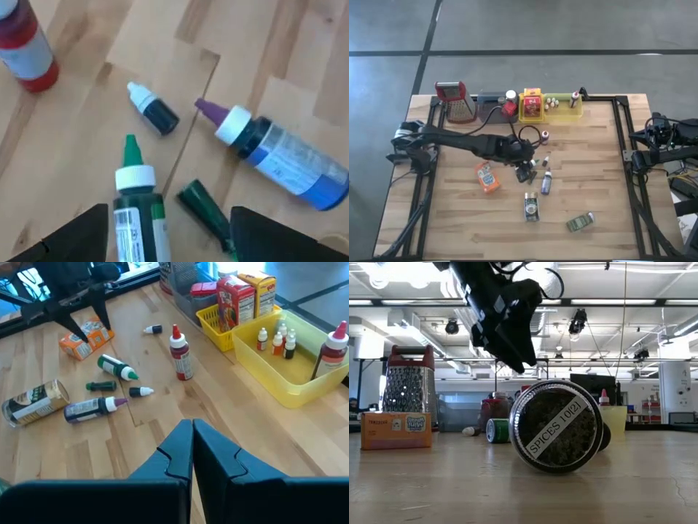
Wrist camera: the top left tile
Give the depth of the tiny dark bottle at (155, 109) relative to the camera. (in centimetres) 21.6 centimetres.
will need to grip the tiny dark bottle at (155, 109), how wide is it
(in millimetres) 18 millimetres.
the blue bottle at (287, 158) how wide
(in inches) 1.3 inches.
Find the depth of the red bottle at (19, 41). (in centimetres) 17.2 centimetres.
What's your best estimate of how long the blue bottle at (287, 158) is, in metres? 0.121 metres.
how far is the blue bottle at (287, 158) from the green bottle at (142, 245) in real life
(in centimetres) 11.3 centimetres.
